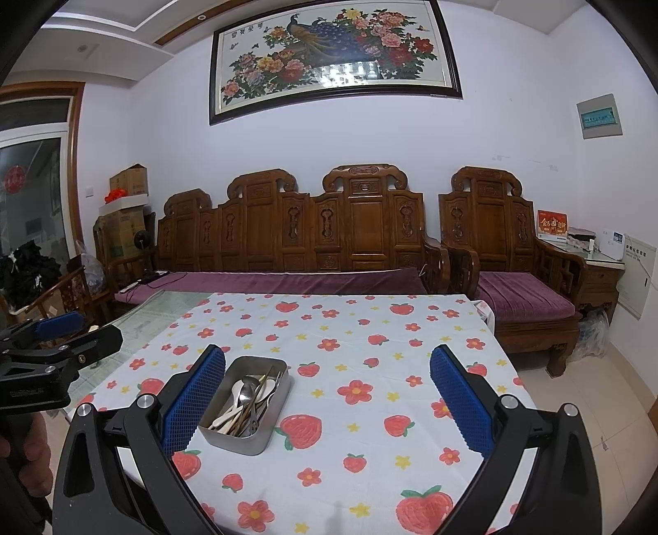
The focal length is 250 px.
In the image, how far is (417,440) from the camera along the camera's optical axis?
0.334 m

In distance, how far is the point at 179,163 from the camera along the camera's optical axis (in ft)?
5.580

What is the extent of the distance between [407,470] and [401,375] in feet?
0.757

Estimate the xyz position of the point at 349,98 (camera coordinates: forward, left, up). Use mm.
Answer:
(1335, -140, 1158)

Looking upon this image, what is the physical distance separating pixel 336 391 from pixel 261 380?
0.159 m

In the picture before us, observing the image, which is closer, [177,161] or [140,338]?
[140,338]

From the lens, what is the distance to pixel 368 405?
42.7 centimetres

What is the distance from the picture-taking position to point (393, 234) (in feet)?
4.801

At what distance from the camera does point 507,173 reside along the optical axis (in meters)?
1.221

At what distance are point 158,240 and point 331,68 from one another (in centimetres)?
194.2

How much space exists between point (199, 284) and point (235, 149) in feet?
3.268

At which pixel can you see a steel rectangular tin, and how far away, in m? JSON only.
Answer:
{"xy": [263, 438], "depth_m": 0.338}

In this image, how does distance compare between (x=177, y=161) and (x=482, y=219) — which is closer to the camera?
(x=482, y=219)

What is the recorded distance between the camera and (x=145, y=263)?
172.2 centimetres

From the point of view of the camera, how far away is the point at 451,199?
53.86 inches

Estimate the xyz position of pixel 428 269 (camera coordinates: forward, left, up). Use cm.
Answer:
(120.3, -50.5, 4.0)

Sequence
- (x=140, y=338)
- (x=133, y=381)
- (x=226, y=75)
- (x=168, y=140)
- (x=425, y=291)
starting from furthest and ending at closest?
1. (x=168, y=140)
2. (x=226, y=75)
3. (x=425, y=291)
4. (x=140, y=338)
5. (x=133, y=381)

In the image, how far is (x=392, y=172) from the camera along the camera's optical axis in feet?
4.609
